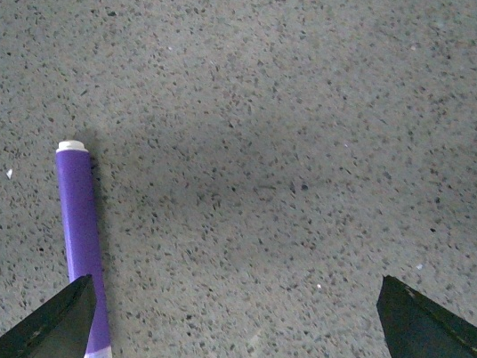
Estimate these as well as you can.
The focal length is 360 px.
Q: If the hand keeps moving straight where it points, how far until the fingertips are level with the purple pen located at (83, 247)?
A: about 2 in
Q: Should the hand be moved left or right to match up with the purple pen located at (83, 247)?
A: left
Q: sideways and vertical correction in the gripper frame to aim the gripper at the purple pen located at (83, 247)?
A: left: 2 in / down: 1 in
